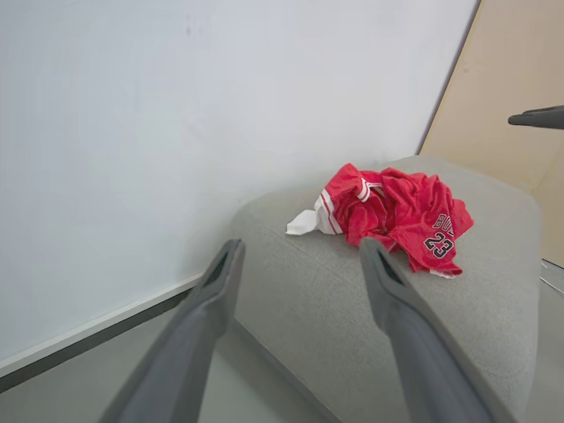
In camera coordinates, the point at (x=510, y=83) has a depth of 116.9 cm.
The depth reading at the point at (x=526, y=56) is 110.9 cm.
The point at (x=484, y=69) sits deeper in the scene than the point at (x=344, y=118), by 32.2 cm.
